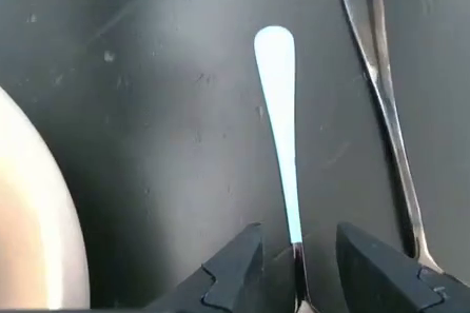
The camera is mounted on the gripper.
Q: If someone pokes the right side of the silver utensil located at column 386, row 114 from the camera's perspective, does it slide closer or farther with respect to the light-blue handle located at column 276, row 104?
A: Closer.
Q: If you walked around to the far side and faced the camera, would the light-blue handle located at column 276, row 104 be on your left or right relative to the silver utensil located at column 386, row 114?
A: Right.
